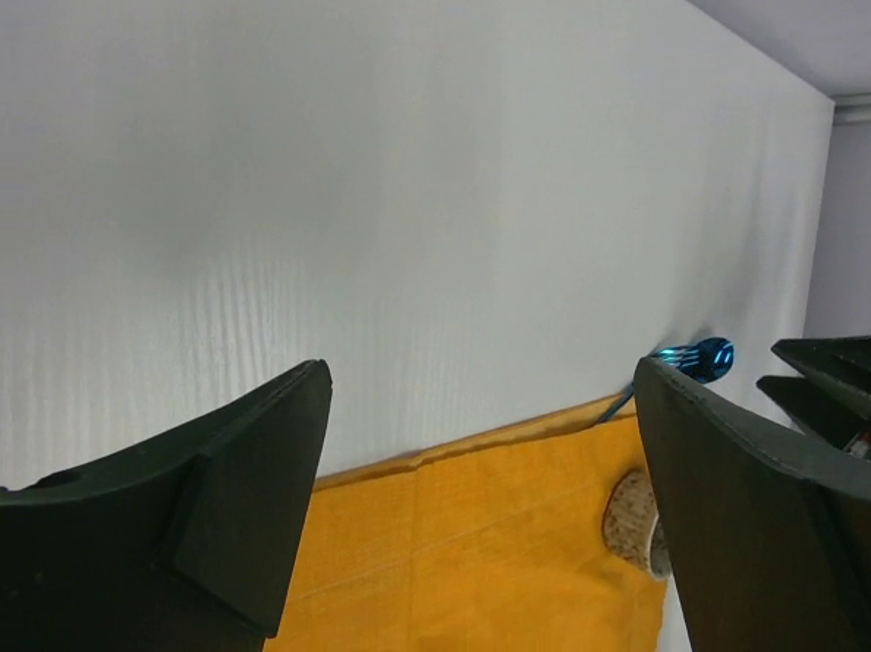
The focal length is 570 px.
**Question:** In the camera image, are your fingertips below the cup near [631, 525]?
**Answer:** Nope.

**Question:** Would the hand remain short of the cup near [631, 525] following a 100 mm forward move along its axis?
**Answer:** nope

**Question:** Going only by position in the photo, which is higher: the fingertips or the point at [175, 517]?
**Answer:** In the photo, the fingertips appear higher than the point at [175, 517].

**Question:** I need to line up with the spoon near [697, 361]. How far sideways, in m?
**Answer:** Around 0.177 m to the right.

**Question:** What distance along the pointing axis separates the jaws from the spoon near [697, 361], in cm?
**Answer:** Close to 18.3 cm.

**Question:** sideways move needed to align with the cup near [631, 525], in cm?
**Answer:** Should be 10.6 cm to the right.

